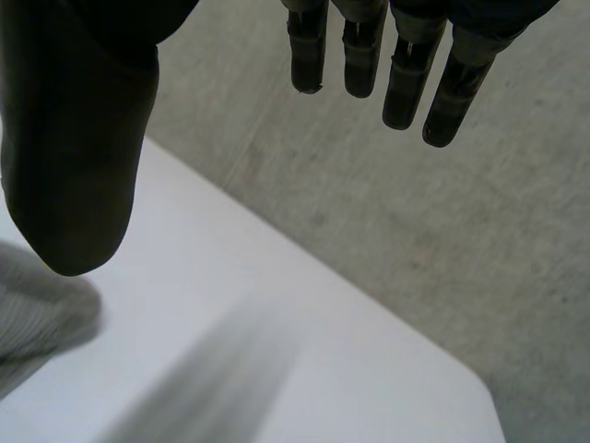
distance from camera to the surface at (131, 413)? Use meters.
0.291
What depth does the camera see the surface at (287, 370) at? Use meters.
0.426
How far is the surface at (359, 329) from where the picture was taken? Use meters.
0.598
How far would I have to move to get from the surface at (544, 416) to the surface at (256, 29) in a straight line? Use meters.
0.907
